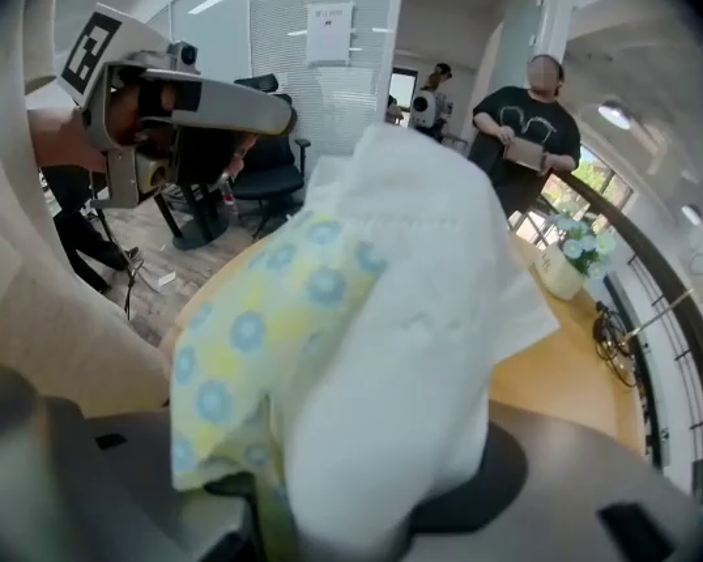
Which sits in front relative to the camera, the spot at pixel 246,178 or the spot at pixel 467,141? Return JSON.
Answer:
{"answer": "spot at pixel 246,178"}
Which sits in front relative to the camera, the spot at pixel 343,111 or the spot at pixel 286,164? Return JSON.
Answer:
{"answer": "spot at pixel 343,111"}
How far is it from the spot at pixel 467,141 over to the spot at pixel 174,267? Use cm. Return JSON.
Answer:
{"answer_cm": 359.4}
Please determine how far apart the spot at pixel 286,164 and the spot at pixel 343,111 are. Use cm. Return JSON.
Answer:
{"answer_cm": 56.3}
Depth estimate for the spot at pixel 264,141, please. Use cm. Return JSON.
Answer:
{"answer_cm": 117.9}
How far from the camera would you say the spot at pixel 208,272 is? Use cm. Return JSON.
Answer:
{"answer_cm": 117.7}
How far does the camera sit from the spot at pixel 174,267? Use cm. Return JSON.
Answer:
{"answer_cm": 117.0}
